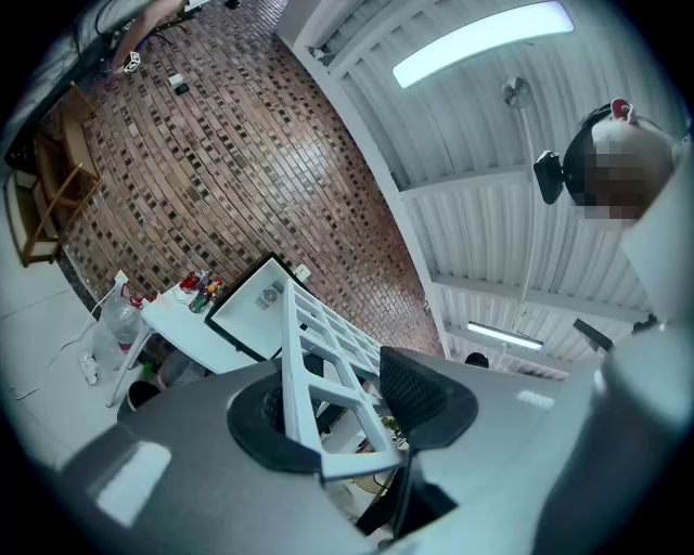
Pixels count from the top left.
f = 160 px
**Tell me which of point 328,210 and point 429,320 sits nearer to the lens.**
point 328,210

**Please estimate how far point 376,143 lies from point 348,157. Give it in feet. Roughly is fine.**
2

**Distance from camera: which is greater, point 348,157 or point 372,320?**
point 372,320

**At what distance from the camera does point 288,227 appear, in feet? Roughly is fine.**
4

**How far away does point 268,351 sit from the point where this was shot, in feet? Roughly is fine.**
3

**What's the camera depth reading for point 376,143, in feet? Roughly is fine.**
5

